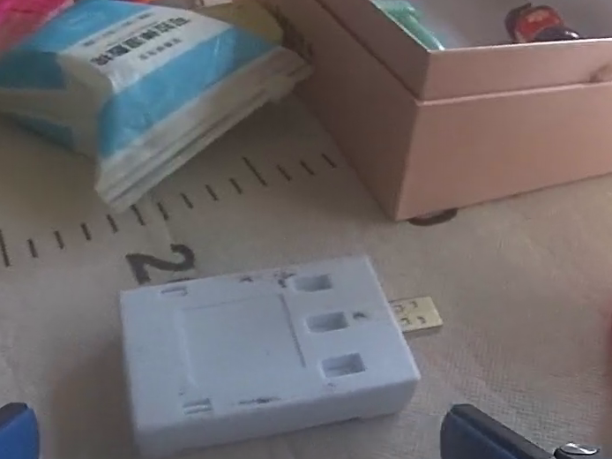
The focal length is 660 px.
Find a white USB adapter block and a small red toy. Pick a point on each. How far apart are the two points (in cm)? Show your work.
White USB adapter block: at (266, 357), depth ~ 17.4 cm
Small red toy: at (535, 21), depth ~ 31.4 cm
Difference in the image plane ~ 21.5 cm
Depth difference = 31.4 - 17.4 = 14.0 cm
Total distance = sqrt(difference in the image plane**2 + depth difference**2) = sqrt(21.5**2 + 14.0**2) = 25.7 cm
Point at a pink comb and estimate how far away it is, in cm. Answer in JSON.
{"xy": [15, 17], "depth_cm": 30.6}
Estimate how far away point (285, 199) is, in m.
0.247
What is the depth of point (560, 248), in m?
0.229
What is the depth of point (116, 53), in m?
0.236
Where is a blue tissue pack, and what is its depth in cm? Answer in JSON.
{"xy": [138, 83], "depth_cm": 23.0}
